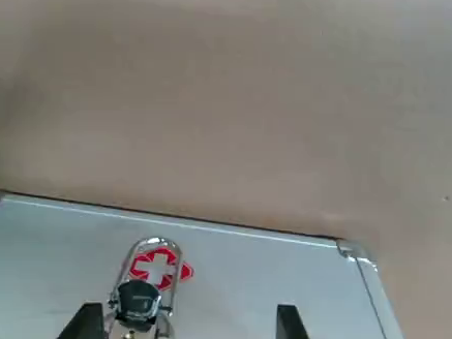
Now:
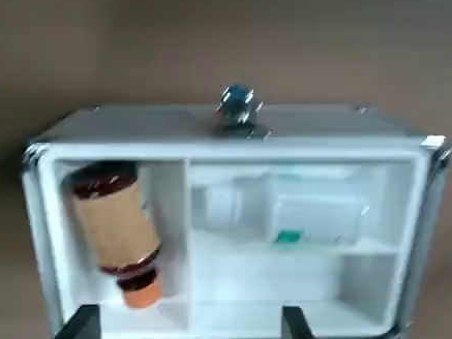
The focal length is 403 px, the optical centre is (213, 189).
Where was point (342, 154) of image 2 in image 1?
out of view
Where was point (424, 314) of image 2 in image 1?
out of view
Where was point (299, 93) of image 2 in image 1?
[270, 211]
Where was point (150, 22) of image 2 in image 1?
[69, 98]
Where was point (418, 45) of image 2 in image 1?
[447, 177]
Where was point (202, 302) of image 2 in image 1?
out of view
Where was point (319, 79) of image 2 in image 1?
[299, 198]
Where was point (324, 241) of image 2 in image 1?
out of view
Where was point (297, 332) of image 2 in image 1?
on the gripper
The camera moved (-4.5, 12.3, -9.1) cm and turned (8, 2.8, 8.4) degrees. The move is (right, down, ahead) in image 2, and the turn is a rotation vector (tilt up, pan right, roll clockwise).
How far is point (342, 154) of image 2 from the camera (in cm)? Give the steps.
Same point in image 1: out of view, so can't triangulate
Depth ≈ 23.3 cm
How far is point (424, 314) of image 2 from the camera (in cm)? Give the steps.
Same point in image 1: out of view, so can't triangulate
Depth ≈ 42.3 cm
